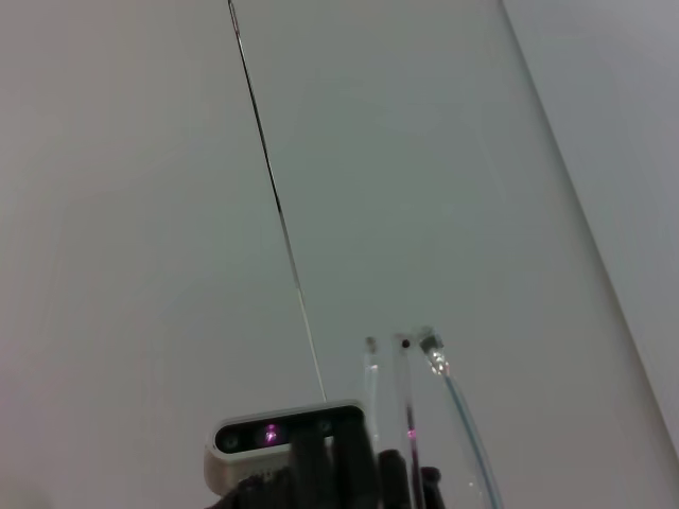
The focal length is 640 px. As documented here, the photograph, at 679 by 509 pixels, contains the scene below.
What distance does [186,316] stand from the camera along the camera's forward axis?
0.744m

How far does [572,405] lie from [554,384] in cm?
3.0

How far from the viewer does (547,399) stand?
749 millimetres

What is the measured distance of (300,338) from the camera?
746mm

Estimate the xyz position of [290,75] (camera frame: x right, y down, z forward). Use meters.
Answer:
(-0.074, -0.236, 0.842)

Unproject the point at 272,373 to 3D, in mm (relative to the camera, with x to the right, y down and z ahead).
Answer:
(-85, 134, 732)

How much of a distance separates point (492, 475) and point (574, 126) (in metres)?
0.428

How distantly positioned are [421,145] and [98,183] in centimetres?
40.4

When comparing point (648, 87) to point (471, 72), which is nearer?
point (648, 87)

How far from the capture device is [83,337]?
0.730m

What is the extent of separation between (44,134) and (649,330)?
75.6cm

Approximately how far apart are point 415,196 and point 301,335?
227 mm

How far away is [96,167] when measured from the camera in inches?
31.04

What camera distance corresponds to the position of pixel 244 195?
0.791 metres

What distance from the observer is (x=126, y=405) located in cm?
71.2

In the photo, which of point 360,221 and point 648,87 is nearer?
point 648,87

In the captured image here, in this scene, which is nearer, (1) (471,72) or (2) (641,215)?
(2) (641,215)

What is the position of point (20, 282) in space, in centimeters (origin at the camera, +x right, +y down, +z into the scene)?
(-37.4, 3.0, 74.5)

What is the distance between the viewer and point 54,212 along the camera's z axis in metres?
0.770

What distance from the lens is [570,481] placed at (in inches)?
28.43

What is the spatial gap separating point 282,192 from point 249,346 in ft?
0.638
